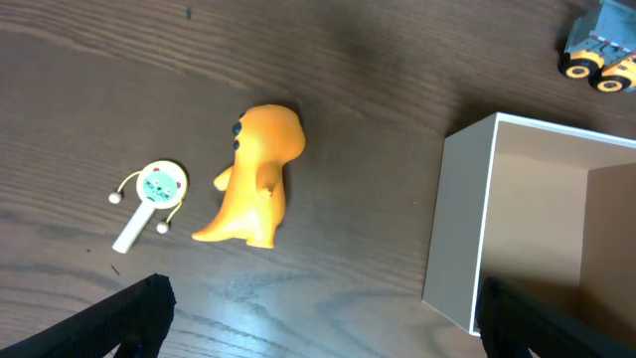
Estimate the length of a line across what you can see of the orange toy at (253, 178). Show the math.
Real size ~ 12.9 cm
Edges: (234, 237), (279, 106)
Apparent size = sqrt((279 - 234)**2 + (237 - 106)**2) = 139 px
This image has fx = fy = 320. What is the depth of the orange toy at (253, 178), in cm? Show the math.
Depth = focal length * real size / apparent size = 320 * 12.9 / 139 = 29.7 cm
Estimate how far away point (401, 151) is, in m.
0.369
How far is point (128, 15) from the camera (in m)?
0.360
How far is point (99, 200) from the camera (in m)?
0.337
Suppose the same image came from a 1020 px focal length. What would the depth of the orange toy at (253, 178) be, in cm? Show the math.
Depth = focal length * real size / apparent size = 1020 * 12.9 / 139 = 94.7 cm
